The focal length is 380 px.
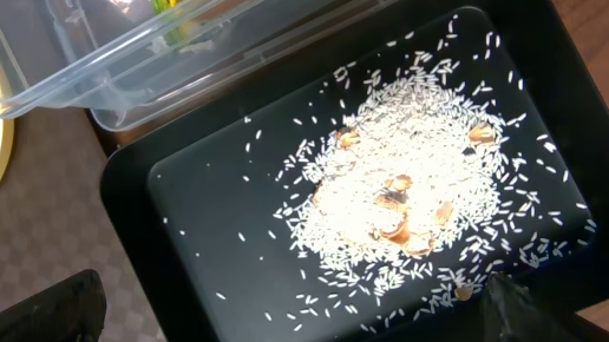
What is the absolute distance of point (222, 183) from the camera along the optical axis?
25.7 cm

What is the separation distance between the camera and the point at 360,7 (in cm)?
24.5

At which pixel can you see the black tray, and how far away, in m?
[210, 204], 0.258 m

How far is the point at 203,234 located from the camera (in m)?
0.26

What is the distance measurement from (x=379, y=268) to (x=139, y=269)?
15.1 centimetres

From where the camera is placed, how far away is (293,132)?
252mm

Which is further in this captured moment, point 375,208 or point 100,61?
point 375,208

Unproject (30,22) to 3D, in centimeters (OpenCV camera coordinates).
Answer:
(-18.2, -9.9, 24.3)

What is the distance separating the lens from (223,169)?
0.844ft

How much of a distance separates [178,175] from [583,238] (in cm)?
25.9

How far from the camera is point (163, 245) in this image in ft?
0.83

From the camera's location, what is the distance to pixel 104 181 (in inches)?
9.28

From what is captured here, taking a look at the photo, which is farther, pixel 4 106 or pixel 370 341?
pixel 370 341

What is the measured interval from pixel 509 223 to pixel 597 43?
121mm

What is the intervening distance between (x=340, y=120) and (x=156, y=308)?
164mm

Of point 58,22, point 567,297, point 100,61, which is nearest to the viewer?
point 100,61

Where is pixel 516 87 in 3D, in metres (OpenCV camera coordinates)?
(0.130, -0.051, 0.239)

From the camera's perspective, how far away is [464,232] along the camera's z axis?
0.798 feet
